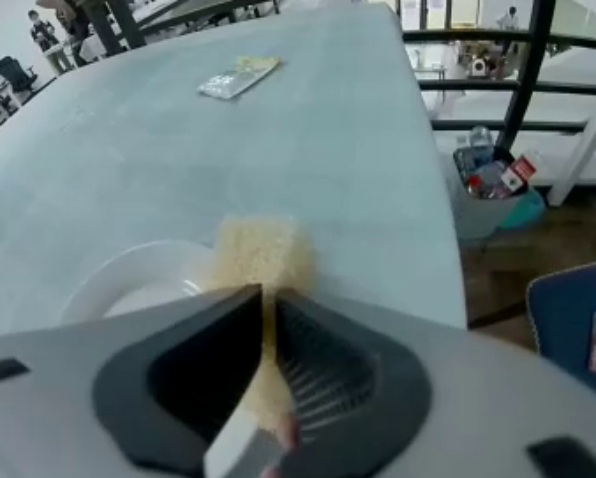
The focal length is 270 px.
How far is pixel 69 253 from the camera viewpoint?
0.652 ft

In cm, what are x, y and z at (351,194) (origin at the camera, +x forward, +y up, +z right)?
(18.4, 3.0, 3.8)

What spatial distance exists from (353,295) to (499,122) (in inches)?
41.21

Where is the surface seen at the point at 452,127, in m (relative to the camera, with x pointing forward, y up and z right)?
(0.845, 0.369, 0.572)

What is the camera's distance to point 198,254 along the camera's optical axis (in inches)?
6.63

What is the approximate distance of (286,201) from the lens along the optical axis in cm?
19.0

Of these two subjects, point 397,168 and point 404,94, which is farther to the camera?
point 404,94

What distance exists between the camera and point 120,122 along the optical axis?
313mm

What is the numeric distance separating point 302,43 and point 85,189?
14.64 inches

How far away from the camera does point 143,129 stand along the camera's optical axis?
286mm

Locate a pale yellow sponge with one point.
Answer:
[258, 251]

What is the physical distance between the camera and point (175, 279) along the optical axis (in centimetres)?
16.9

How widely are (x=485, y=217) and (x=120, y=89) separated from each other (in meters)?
1.056

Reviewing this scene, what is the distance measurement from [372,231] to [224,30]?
0.590 metres

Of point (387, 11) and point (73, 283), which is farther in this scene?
point (387, 11)

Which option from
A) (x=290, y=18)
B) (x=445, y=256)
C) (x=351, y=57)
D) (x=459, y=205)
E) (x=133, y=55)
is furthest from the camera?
(x=459, y=205)

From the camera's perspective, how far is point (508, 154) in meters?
0.725

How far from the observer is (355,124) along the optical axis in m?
0.220
